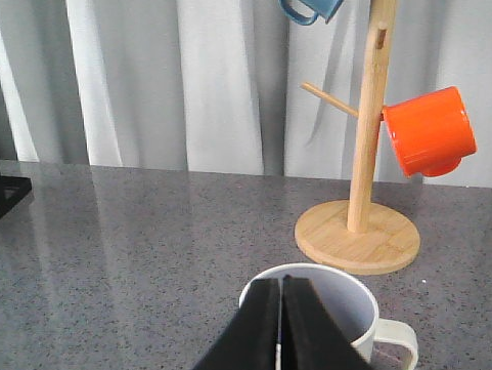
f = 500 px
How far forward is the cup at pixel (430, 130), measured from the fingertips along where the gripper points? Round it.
34 cm.
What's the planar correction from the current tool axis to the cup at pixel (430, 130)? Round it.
13 cm to the right, then 4 cm down.
